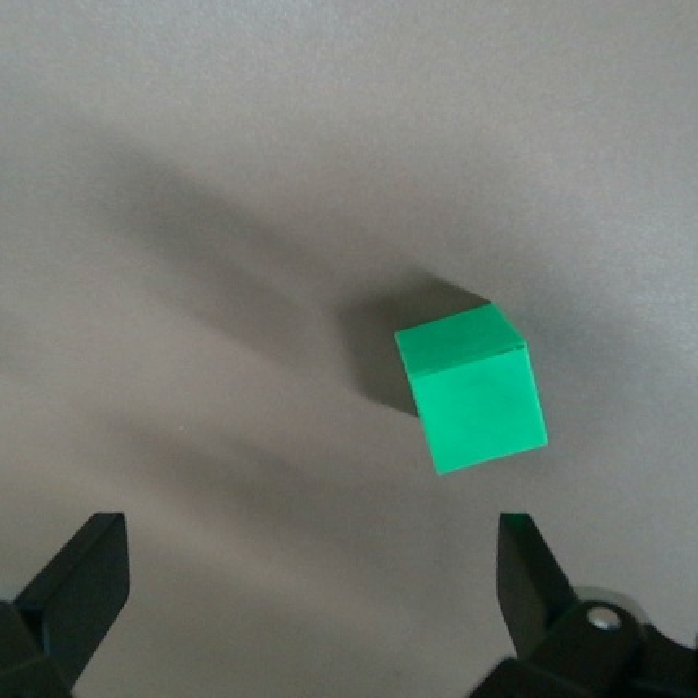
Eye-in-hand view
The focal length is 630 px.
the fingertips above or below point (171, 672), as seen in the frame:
Above
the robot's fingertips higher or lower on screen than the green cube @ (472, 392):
Lower
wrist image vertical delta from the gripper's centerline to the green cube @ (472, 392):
Up: 4.1 cm
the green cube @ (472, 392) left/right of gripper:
Right
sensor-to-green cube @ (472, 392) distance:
16.5 cm
